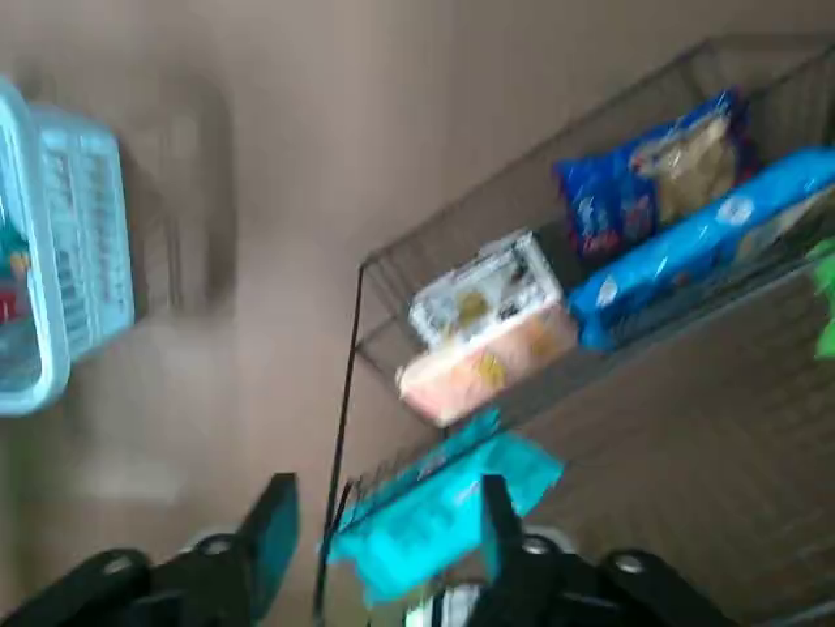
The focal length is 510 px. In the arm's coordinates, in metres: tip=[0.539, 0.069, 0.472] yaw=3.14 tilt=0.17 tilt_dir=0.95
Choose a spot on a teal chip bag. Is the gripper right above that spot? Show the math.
Teal chip bag: pixel (437, 515)
Spot straight below the gripper: (451, 264)
Gap right in the image: about 0.009 m, after correcting for the viewing angle (in raw pixels, the point is left of the landing spot)
Gap up in the image: about -0.066 m
Image right, in the arm's axes = (cos(yaw), sin(yaw)) = (cos(3.14), sin(3.14)) = (-1.000, 0.002)
Image up, in the arm's axes = (-sin(yaw), cos(yaw)) = (-0.002, -1.000)
Move = gap right * image right + gap up * image up = 0.009 * (-1.000, 0.002) + (-0.066) * (-0.002, -1.000) = (-0.009, 0.066) m
Goal = tip + move = (0.539, 0.069) + (-0.009, 0.066) = (0.530, 0.135) m
Length of the move = sqrt((-0.009)^2 + 0.066^2) = 0.067 m
Lined up (within 0.02 m)? 0.067 >= 0.02, so no
